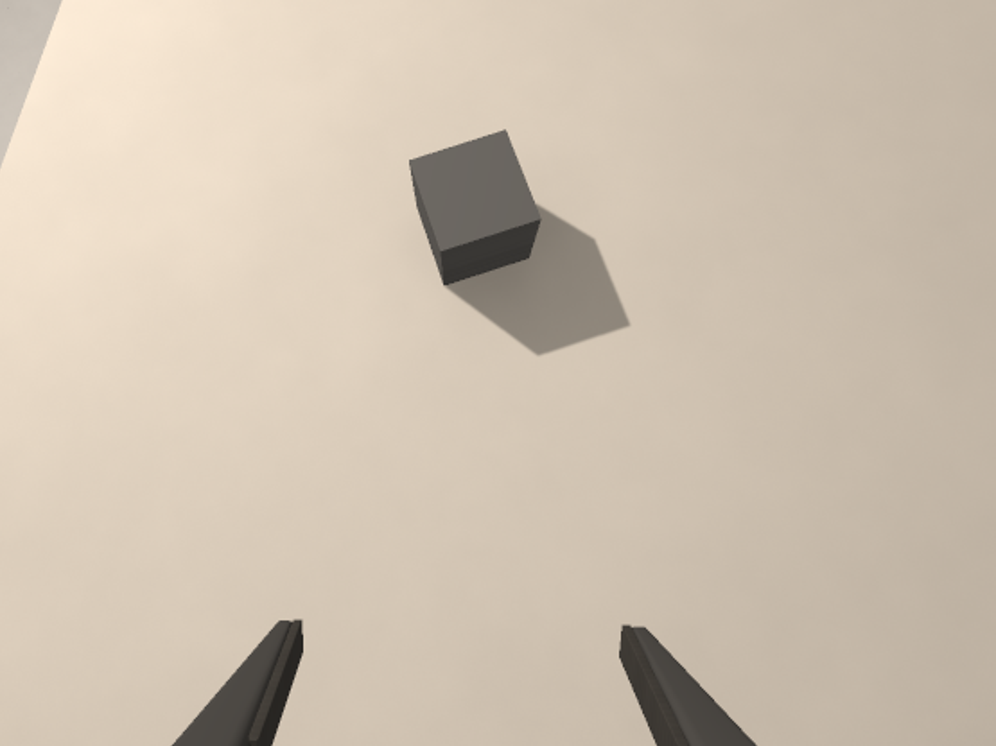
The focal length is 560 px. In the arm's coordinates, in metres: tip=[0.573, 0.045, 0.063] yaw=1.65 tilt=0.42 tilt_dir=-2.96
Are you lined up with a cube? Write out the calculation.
Cube: pixel (474, 207)
Where the gripper would land: (461, 552)
Offset right in the picture ≈ 0.004 m
Offset up in the picture ≈ 0.125 m
Picture right, in the arm's axes = (cos(yaw), sin(yaw)) = (cos(1.65), sin(1.65)) = (-0.079, 0.997)
Picture up, in the arm's axes = (-sin(yaw), cos(yaw)) = (-0.997, -0.079)
Move = offset right × picture right + offset up × picture up = 0.004 × (-0.079, 0.997) + 0.125 × (-0.997, -0.079) = (-0.125, -0.006) m
Goal = tip + move = (0.573, 0.045) + (-0.125, -0.006) = (0.448, 0.039) m
Length of the move = √((-0.125)² + (-0.006)²) = 0.125 m
Lined up (within 0.02 m)? 0.125 ≥ 0.02, so no
